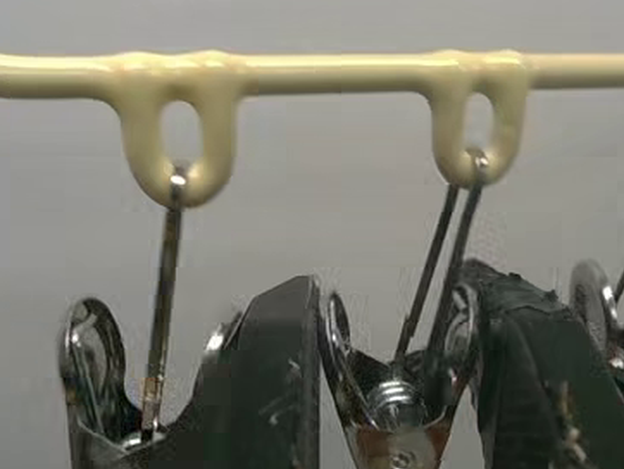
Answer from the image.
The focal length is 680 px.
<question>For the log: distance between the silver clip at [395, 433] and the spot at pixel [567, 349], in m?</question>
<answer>0.034</answer>
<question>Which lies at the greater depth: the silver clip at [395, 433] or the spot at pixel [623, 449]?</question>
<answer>silver clip at [395, 433]</answer>
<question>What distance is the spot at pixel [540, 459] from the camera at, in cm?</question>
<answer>6.6</answer>
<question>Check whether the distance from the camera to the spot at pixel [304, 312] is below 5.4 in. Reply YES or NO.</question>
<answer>YES</answer>
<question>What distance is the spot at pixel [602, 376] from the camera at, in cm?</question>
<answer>7.1</answer>
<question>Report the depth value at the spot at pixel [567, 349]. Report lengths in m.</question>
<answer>0.075</answer>
